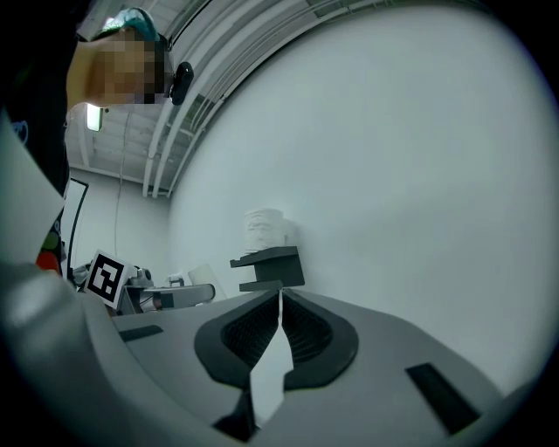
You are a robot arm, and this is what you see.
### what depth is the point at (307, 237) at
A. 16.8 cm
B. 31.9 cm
B

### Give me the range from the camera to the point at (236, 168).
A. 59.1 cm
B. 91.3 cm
A

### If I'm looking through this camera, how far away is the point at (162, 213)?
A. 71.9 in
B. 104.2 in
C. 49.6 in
A

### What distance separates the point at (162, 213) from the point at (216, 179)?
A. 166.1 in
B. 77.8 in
B

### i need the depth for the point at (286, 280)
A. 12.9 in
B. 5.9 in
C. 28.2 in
A

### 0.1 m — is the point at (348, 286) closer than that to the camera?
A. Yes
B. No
B

